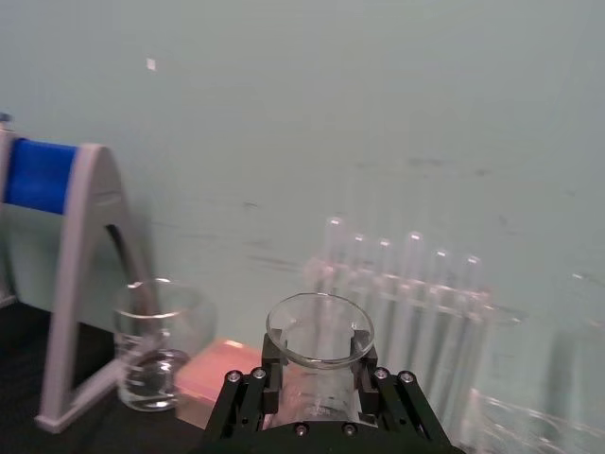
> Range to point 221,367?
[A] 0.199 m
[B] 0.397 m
[B]
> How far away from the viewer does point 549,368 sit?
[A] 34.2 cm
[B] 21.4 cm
[A]
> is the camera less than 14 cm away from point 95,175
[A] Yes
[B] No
[B]
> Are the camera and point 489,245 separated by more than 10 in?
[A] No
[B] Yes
[B]
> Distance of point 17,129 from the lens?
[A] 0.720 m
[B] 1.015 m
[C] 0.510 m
[C]
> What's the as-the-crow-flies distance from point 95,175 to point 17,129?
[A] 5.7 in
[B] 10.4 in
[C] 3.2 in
[B]
